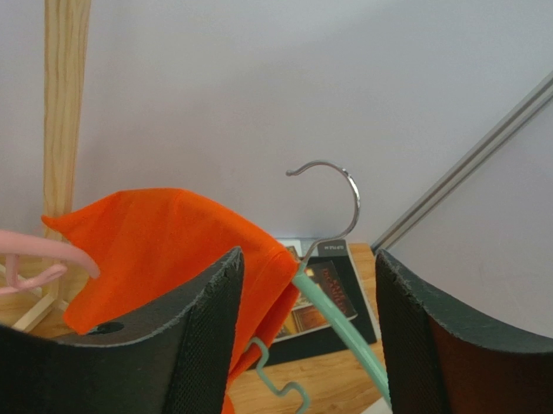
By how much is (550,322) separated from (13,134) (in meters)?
0.842

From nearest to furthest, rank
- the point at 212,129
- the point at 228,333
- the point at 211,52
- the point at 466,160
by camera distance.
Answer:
the point at 228,333 → the point at 211,52 → the point at 212,129 → the point at 466,160

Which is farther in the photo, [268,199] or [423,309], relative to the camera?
[268,199]

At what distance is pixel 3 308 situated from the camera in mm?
551

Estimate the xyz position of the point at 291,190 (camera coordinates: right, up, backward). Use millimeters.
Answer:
(28, 29, -685)

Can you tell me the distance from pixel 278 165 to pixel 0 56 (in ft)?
1.191

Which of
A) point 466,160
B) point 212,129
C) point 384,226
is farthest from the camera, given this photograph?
point 384,226

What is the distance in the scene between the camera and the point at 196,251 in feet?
0.967

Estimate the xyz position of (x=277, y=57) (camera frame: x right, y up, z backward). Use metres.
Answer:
(0.002, 0.179, -0.459)

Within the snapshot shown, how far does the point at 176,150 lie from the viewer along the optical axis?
0.534 meters

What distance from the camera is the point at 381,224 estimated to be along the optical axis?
2.963ft

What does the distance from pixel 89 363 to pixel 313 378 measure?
0.691 metres

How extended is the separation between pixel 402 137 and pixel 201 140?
34.3cm

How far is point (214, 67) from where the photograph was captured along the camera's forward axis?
0.449 m

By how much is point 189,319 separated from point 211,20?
1.281ft

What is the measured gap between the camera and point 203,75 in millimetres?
454

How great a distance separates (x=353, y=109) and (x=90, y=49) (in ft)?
1.122

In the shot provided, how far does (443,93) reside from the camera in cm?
58.8

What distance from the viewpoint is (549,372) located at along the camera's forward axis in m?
0.041

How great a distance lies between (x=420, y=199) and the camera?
84.9cm

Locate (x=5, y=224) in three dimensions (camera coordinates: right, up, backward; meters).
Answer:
(-0.373, -0.024, -0.559)

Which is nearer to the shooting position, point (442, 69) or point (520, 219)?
point (442, 69)

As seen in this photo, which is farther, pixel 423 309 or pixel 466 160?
pixel 466 160
